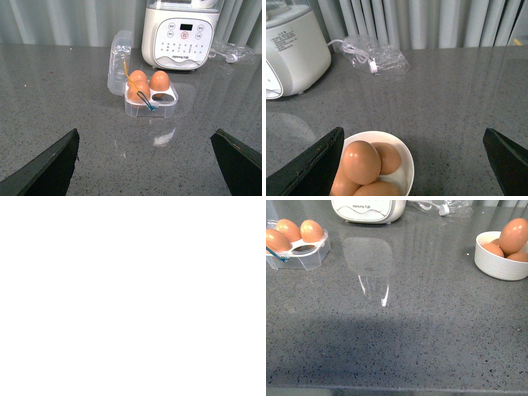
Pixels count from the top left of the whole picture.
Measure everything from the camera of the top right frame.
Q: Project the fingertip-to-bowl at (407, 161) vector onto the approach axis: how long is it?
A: Moving straight along its axis, the tool tip reaches the level of the bowl at (407, 161) after 7.4 centimeters.
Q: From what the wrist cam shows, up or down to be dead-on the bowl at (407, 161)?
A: For pointing at the bowl at (407, 161), the required shift in the wrist image is down.
